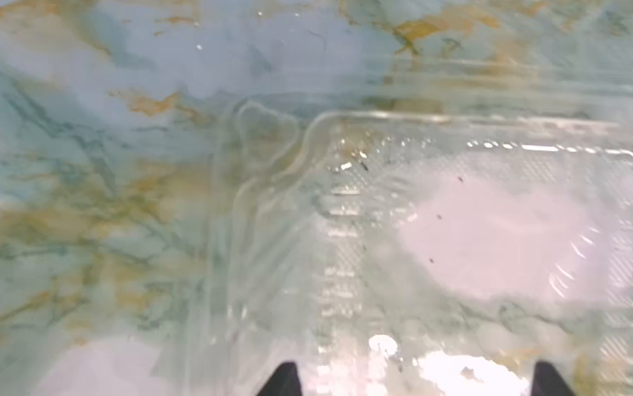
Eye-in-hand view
[request] I want to know how far the surface at column 325, row 277 is from the camera. Answer in inches. No need to be exact.
[reply] Estimated at 6in.
[request] How far into the scene is the surface at column 312, row 48, counting from the camera? Answer in inches. No need to be exact.
[reply] 5in from the camera.
[request] I need to know: is the surface at column 526, row 335 over 8in from the camera? (Y/N)
[reply] N.
[request] For this image, is the surface at column 539, row 326 less than 3in away from the camera? (Y/N)
[reply] N.
[request] Tell me how far into the scene the surface at column 183, row 261 sits, measured from the camera. Answer in inches. No need to be exact.
[reply] That's 6in.
[request] how far away is the surface at column 260, row 181 from the camera in this shot
Answer in inches. No need to be exact.
[reply] Depth: 5in.
[request] Estimate how far from the lens the surface at column 452, row 144 is. Answer in inches. No need to be exact.
[reply] Around 5in.
[request] If you stretched a string from the surface at column 452, row 144 straight to the surface at column 183, row 261, how long would it be? Answer in inches. No need to be exact.
[reply] Estimated: 3in.
